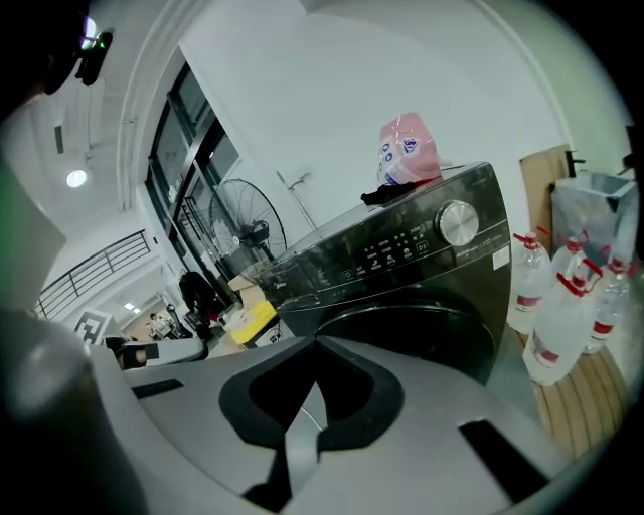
Query: What is the depth value of the spot at x=181, y=260, in cm?
Result: 312.4 cm
Query: Find the distance between the spot at x=185, y=225 and the camera. Give it in cm.
Result: 244.3 cm
Query: Would the spot at x=286, y=199 be more than 53 cm from the camera in this shot? Return a boolean.
Result: true
Query: Give the depth of the spot at x=276, y=182 relative to the camera. Give it in cm.
Result: 103.4 cm
